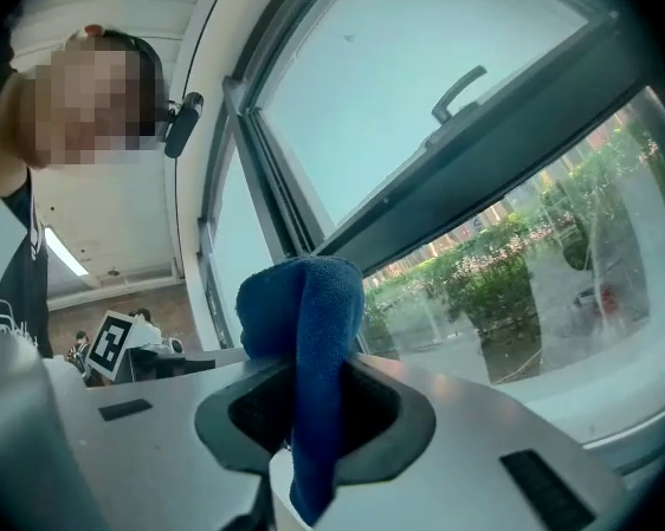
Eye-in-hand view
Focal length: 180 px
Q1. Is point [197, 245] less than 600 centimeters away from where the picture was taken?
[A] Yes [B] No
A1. [A]

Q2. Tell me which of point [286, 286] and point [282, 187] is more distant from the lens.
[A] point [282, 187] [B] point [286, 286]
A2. [A]

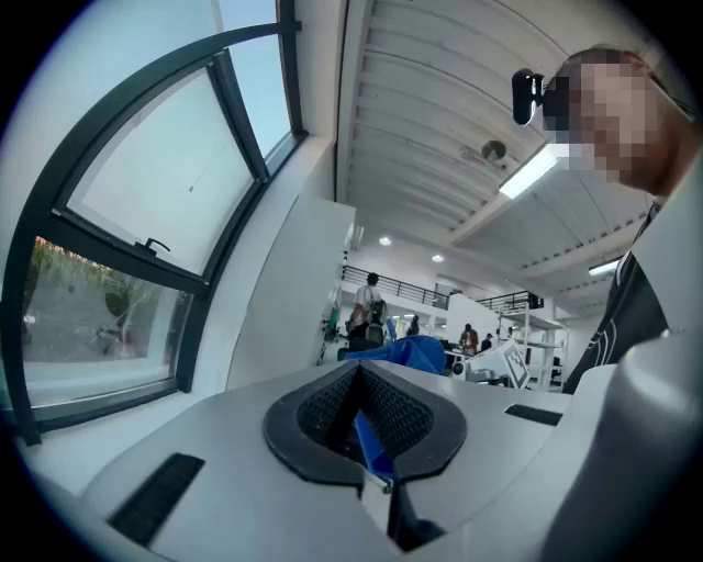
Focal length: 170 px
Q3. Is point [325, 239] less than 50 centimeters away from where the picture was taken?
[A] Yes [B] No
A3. [B]

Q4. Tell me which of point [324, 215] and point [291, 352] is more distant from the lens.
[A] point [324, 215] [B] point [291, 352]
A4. [A]

